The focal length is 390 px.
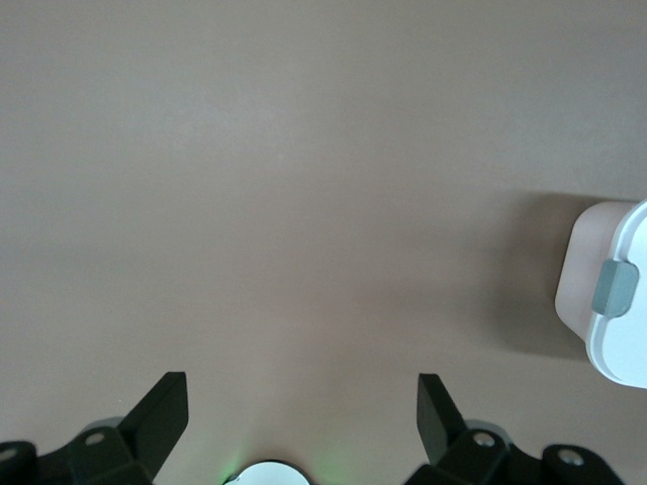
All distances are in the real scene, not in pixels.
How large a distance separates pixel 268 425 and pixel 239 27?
632mm

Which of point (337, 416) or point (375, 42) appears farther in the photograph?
point (337, 416)

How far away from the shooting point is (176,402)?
142 millimetres

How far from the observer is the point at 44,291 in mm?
644

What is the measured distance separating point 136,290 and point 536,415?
690 millimetres

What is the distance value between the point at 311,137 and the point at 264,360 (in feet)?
1.198

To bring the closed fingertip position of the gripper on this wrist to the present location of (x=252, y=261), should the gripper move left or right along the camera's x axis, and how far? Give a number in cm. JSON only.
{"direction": "left", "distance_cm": 10.7}

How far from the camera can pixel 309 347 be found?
0.641m

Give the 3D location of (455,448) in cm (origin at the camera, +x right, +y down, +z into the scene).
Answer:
(3.4, 5.3, 10.2)

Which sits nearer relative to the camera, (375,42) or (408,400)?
(375,42)

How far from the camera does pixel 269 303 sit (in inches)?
24.77

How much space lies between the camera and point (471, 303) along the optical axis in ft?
2.010

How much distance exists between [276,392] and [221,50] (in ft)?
1.778

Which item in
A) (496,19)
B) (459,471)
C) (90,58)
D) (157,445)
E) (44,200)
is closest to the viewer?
(459,471)

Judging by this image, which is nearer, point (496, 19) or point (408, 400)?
point (496, 19)

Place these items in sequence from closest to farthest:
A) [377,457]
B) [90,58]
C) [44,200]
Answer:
[90,58]
[44,200]
[377,457]

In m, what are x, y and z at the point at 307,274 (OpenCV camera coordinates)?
(-0.030, 0.043, 0.617)

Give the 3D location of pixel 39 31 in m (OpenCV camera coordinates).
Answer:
(-0.416, -0.312, 0.565)

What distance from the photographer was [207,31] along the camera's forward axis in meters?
0.554

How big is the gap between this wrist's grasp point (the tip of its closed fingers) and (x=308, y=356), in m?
0.494

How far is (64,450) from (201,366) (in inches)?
23.11

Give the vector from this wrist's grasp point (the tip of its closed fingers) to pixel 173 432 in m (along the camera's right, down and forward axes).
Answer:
(-0.045, 0.005, -0.025)

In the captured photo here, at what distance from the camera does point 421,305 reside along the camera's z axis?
618 mm

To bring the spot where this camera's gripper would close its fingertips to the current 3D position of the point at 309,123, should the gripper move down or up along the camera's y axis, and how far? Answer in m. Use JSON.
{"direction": "up", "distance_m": 0.242}

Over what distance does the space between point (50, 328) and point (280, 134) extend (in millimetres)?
509

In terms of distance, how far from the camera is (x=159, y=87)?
22.52 inches

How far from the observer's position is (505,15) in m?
0.531
